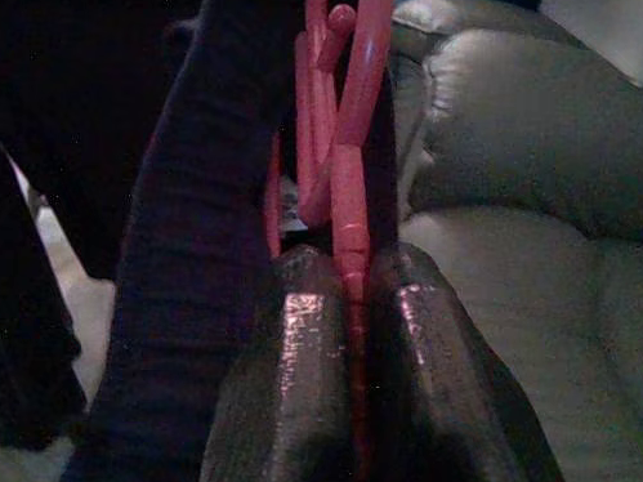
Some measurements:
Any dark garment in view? yes
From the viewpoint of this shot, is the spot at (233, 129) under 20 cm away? yes
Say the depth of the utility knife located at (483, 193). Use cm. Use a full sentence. I don't see a utility knife.
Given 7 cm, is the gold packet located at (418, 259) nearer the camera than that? The camera can't see the gold packet from here.
